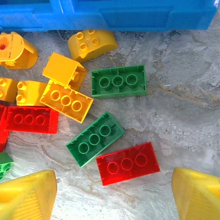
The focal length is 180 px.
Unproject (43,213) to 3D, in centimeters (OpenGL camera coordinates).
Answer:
(-2.9, -4.6, -7.8)

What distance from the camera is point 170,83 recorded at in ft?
0.701

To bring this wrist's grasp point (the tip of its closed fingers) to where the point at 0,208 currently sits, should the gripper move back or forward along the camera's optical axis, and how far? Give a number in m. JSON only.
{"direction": "back", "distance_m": 0.035}

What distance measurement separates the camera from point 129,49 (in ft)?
0.759

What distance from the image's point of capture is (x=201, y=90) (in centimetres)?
20.4

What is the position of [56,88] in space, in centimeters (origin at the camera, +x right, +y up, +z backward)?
(-6.8, 2.7, -22.5)

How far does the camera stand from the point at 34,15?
207 millimetres

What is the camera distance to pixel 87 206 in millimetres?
217

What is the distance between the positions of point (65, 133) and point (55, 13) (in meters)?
0.143

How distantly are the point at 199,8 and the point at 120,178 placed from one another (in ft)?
0.605

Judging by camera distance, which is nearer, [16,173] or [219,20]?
[219,20]

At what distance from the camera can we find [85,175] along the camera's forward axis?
222mm

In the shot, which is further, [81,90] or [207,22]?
[81,90]

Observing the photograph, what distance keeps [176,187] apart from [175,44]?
0.601 feet

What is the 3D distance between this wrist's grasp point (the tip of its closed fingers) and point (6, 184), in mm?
49

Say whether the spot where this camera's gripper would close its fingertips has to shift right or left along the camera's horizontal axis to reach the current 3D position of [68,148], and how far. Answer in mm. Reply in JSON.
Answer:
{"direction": "left", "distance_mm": 50}

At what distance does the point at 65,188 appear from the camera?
22.6 cm

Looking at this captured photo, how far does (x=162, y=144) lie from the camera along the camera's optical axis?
0.206 metres

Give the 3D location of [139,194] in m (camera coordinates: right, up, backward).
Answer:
(0.034, -0.097, -0.205)

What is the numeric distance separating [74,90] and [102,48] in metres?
0.064

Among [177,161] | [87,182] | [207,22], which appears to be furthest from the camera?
[87,182]

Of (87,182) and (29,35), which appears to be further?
(29,35)

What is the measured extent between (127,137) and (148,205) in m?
0.079

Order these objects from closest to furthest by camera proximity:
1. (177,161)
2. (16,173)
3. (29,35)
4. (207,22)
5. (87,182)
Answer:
1. (207,22)
2. (177,161)
3. (87,182)
4. (16,173)
5. (29,35)

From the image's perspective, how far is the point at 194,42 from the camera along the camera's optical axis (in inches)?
8.40

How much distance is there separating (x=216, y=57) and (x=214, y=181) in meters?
0.180

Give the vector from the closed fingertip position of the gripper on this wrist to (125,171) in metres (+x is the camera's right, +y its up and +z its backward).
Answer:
(0.015, -0.032, -0.100)
